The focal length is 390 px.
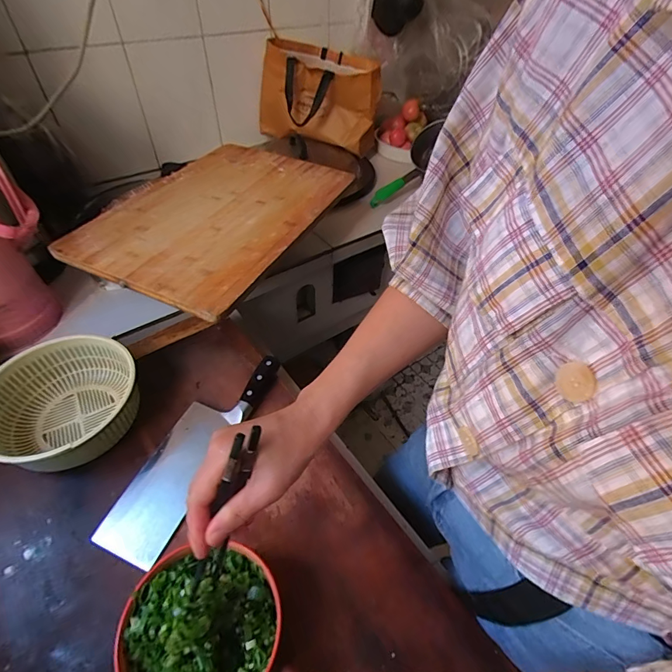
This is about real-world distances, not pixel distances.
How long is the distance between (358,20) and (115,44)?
2.463 ft

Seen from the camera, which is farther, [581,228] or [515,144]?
[515,144]

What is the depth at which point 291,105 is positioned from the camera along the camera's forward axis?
1.11 m

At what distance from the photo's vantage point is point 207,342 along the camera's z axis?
0.69 m

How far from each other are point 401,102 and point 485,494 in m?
1.55

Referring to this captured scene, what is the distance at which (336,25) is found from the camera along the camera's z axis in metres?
1.26

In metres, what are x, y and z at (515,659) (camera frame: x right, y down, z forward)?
(0.175, 0.315, 0.379)

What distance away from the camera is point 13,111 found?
0.81 m

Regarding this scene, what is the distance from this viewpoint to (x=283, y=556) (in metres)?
0.47

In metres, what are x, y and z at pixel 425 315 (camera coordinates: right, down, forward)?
(0.081, -0.019, 0.354)

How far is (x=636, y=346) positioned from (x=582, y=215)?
2.43 inches

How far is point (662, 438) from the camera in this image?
14.7cm

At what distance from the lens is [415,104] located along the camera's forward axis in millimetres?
1268

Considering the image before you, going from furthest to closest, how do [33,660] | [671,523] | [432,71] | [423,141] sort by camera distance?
[432,71], [423,141], [33,660], [671,523]

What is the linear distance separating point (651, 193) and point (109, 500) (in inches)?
23.94

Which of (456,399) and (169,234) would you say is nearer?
(456,399)

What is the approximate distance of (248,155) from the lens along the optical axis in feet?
3.02

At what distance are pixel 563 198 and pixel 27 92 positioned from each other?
121.7cm

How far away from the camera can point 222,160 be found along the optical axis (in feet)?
2.92

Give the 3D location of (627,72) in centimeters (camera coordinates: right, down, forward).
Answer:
(12.1, -11.0, 16.2)

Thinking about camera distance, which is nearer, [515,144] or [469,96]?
[515,144]

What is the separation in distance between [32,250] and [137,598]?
0.65 meters

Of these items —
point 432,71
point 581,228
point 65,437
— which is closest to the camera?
point 581,228
